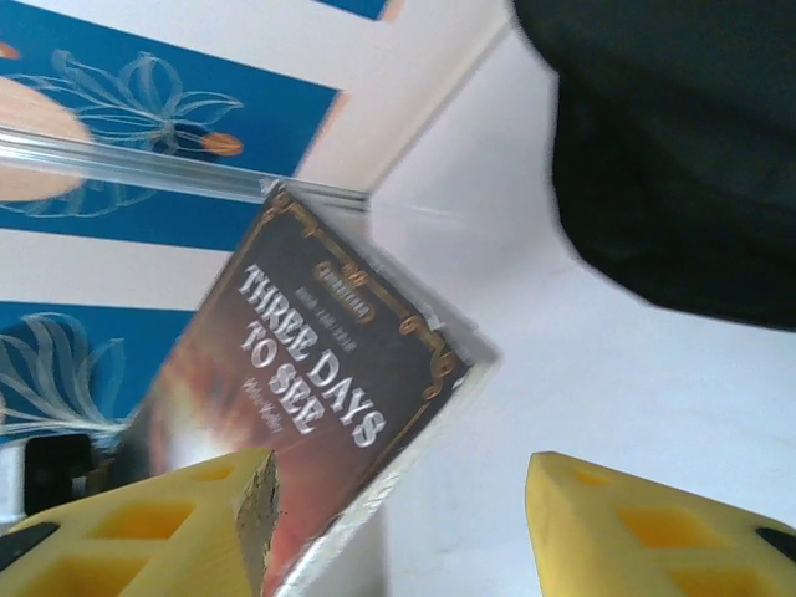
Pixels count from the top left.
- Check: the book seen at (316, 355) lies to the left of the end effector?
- Yes
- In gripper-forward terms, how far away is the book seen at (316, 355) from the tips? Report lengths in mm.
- 106 mm
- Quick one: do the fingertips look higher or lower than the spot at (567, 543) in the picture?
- Higher
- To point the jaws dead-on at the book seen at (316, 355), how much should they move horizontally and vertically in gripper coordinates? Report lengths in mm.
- 36 mm left, then 43 mm down
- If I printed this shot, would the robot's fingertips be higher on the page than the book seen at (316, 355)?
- No
